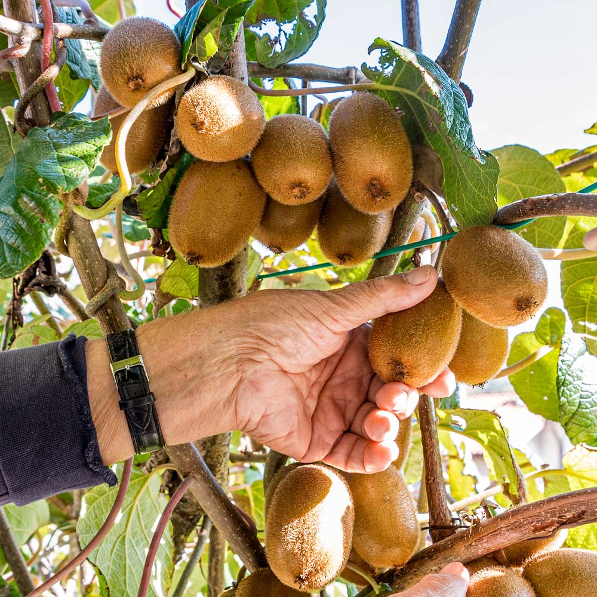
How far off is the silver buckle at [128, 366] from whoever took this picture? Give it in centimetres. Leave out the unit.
48.5
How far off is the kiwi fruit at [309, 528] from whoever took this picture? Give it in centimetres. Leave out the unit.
46.4
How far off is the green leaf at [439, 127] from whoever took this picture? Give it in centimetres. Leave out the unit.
46.0
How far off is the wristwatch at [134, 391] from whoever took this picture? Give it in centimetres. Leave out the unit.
48.4
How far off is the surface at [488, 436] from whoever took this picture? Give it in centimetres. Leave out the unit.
59.1
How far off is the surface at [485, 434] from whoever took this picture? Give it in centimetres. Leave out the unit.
59.2
